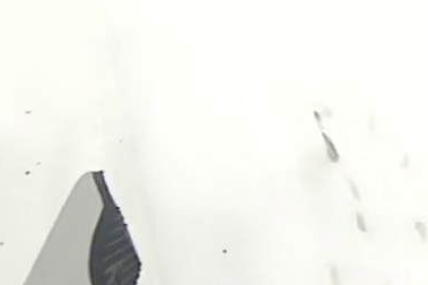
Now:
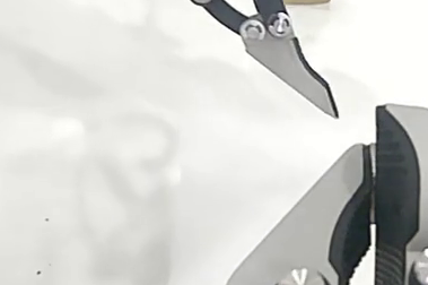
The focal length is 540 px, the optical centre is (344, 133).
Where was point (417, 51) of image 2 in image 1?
out of view
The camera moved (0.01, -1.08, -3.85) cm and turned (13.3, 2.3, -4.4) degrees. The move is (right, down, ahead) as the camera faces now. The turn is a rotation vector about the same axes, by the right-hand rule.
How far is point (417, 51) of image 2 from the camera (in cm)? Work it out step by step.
Match in image 1: out of view, so can't triangulate
Depth ~ 37.6 cm
